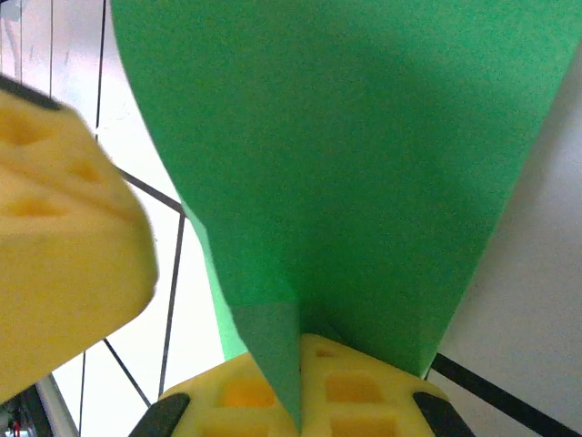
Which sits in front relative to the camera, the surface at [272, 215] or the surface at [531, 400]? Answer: surface at [531, 400]
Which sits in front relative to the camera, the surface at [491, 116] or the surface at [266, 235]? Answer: surface at [491, 116]
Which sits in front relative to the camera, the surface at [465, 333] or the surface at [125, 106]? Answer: surface at [465, 333]
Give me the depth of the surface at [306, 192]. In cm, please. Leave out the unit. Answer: 8.1
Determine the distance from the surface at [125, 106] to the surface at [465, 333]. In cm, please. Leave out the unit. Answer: 17.0
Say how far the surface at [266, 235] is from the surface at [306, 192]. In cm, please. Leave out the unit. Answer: 1.4
